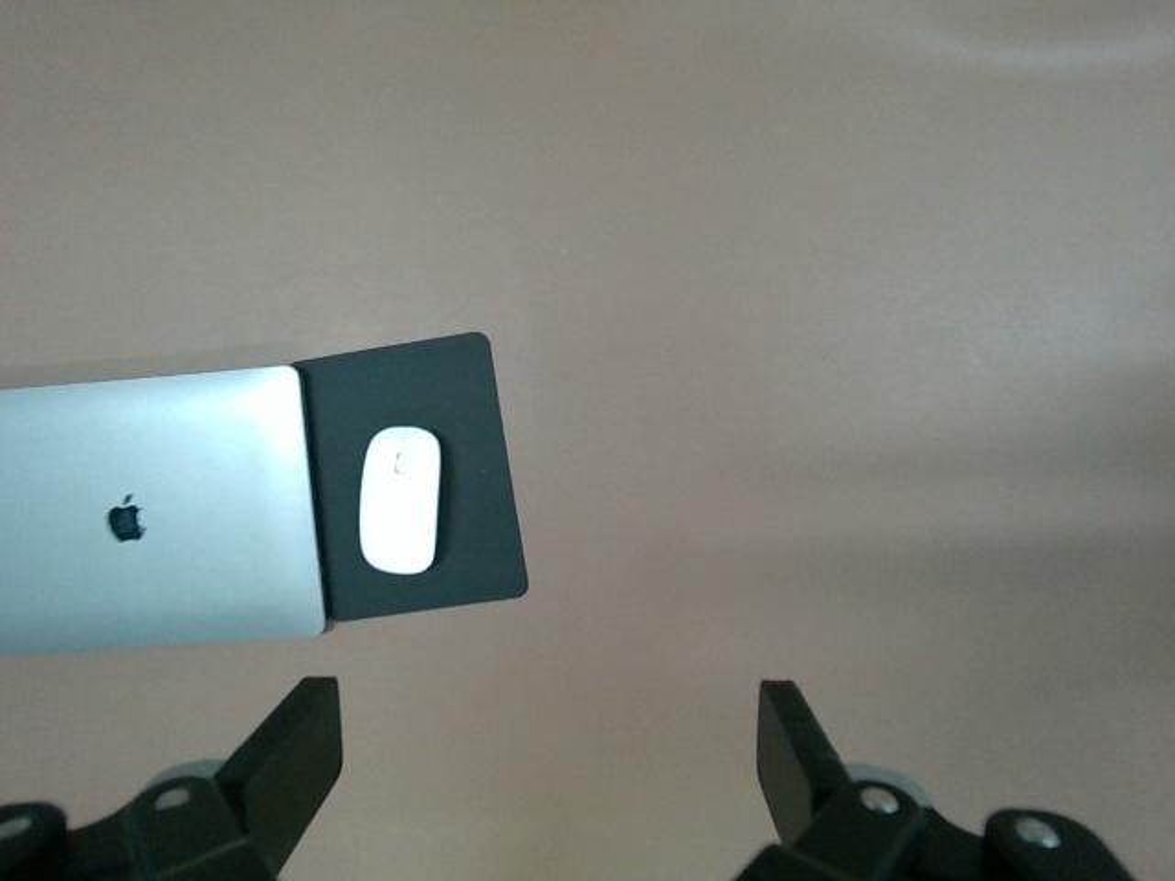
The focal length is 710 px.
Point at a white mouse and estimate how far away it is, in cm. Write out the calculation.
Location: (401, 463)
Endpoints: (395, 573), (402, 427)
Span in pixels = √((402 - 395)² + (573 - 427)²) = 146 px
Real span ≈ 11.3 cm
Distance = focal length · real span / span in pixels = 710 · 11.3 / 146 = 55.0 cm
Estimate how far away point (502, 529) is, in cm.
55.4
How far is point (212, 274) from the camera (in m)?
0.553
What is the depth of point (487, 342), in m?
0.547
